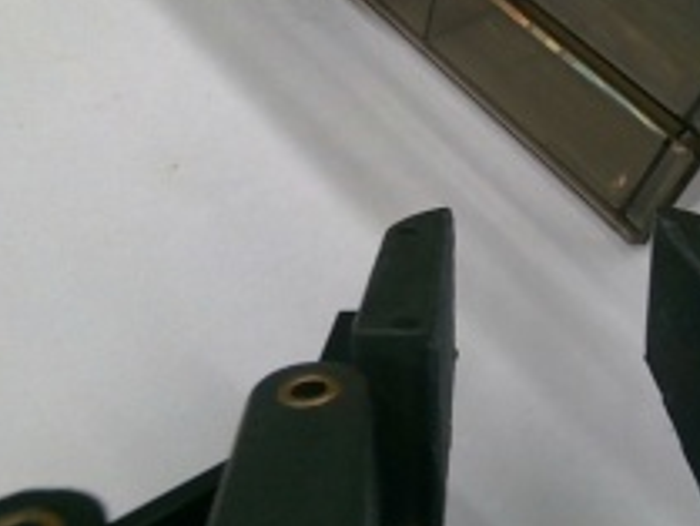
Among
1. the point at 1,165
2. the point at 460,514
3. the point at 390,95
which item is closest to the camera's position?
the point at 460,514

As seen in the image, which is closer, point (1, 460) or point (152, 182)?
point (1, 460)

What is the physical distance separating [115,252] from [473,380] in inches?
3.05

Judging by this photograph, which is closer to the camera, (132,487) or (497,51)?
(132,487)

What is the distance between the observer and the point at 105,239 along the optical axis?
0.529 ft

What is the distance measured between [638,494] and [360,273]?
7.3 cm

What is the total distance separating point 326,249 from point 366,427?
0.100 meters

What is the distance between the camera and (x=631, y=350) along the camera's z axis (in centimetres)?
15.6

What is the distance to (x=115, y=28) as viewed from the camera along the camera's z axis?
193 millimetres

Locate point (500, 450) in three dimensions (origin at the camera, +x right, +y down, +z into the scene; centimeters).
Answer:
(3.0, 3.7, 14.3)

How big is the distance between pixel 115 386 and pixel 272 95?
7.9cm

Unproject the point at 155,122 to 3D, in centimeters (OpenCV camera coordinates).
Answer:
(-4.4, -3.3, 17.8)

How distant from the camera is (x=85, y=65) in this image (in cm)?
18.5

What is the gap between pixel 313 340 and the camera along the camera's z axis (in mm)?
152

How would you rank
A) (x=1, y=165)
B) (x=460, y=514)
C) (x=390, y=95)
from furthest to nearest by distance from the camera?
(x=390, y=95) > (x=1, y=165) > (x=460, y=514)

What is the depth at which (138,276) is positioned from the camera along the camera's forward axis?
0.157m

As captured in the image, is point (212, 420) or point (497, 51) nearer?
point (212, 420)

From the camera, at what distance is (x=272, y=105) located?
7.24 inches

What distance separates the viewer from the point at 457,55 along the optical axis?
0.186 meters

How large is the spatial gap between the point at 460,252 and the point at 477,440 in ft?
0.142

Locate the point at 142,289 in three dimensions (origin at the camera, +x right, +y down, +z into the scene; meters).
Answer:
(-0.040, 0.005, 0.156)

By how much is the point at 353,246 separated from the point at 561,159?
56 millimetres

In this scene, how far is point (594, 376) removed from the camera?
0.152 meters
